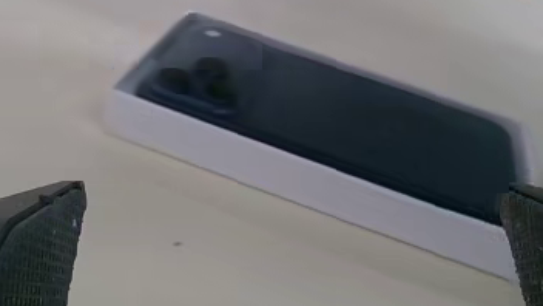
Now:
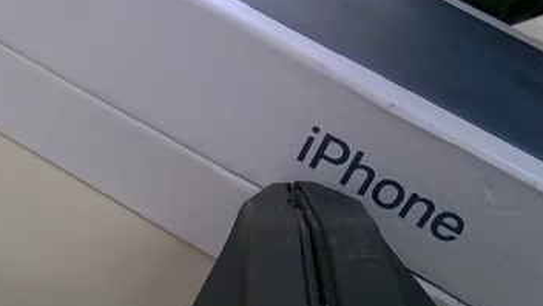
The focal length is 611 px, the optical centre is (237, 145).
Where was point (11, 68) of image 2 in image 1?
[146, 111]
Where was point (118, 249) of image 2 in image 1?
[215, 190]
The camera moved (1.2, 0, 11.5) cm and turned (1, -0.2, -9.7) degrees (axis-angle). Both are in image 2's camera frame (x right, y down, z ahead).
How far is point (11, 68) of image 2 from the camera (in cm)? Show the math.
In image 1: (146, 111)
Lens distortion: small
Corrected for the turn = (146, 111) rotated by (-1, 0.2, 9.7) degrees = (154, 107)
Shift in x = 154 − 11 = 143 px
Pixels from centre = 154 − 237 = -83 px
Depth = (focal length × move right − pixels from centre × move ahead) ÷ shift = (611 × 1.2 − (-83) × 11.5) ÷ 143 = (733.2 − (-954.5)) ÷ 143 = 1687.7 ÷ 143 = 11.8 cm
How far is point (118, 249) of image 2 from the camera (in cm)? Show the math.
In image 1: (215, 190)
Lens distortion: small
Corrected for the turn = (215, 190) rotated by (-1, 0.2, 9.7) degrees = (209, 197)
Shift in x = 209 − 118 = 91 px
Pixels from centre = 209 − 237 = -28 px
Depth = (focal length × move right − pixels from centre × move ahead) ÷ shift = (611 × 1.2 − (-28) × 11.5) ÷ 91 = (733.2 − (-322)) ÷ 91 = 1055.2 ÷ 91 = 11.6 cm
